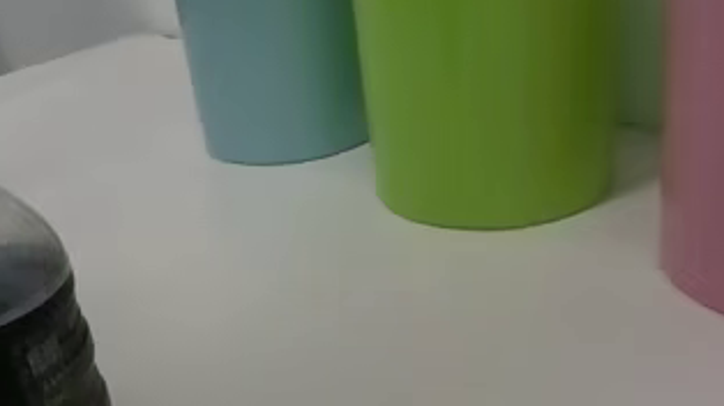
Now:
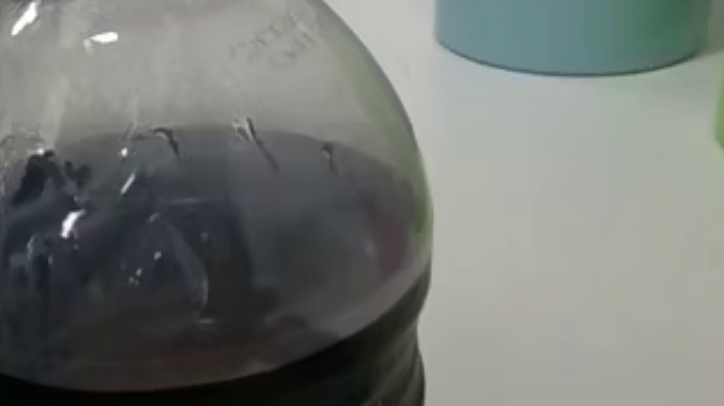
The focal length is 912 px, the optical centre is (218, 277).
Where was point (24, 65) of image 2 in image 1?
out of view
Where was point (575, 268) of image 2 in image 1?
[271, 290]
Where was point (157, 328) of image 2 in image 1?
out of view
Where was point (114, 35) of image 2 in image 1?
out of view
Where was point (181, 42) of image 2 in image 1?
out of view
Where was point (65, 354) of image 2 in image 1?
out of view
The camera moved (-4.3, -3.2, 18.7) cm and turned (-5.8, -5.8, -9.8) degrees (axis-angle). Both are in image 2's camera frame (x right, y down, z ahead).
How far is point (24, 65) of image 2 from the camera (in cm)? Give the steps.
In image 1: out of view, so can't triangulate
Estimated depth ≈ 9.9 cm
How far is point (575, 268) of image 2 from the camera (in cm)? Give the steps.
In image 1: (271, 290)
Lens distortion: small
Corrected for the turn = (271, 290) rotated by (5.8, 5.8, 9.8) degrees = (369, 214)
Parallax in x = 369 - 575 = -206 px
Pixels from centre = 369 - 218 = 151 px
Depth = (focal length · move right - pixels from centre · move ahead) / parallax = (912 · (-4.3) - 151 · 18.7) / (-206) = (-3921.6 - 2823.7) / (-206) = -6745.3 / (-206) = 32.7 cm
